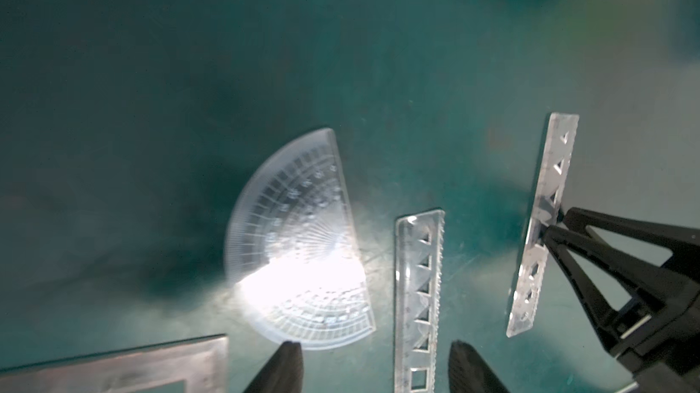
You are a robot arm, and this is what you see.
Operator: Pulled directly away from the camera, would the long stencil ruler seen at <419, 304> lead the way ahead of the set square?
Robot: yes
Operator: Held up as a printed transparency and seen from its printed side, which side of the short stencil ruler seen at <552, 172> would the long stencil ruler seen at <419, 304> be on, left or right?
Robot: left
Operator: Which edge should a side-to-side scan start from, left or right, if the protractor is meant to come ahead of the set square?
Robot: right
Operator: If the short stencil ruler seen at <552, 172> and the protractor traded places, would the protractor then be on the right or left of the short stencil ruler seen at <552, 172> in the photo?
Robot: right
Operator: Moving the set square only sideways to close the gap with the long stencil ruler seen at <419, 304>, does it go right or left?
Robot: right
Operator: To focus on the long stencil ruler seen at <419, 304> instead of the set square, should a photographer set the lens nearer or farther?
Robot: farther
